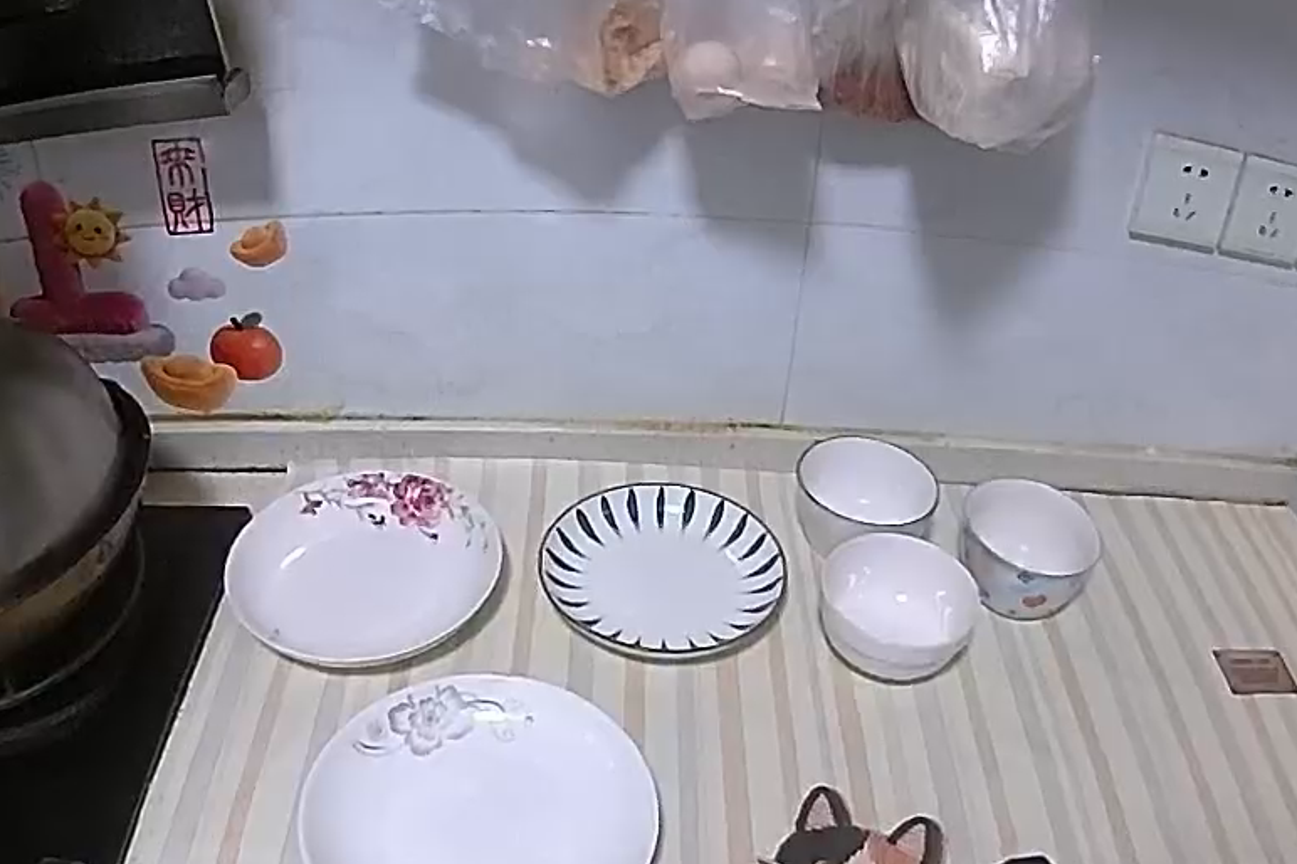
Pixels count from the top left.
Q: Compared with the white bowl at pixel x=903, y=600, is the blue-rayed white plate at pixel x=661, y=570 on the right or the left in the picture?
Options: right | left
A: left
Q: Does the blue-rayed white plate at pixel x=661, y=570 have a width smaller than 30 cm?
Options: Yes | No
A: Yes
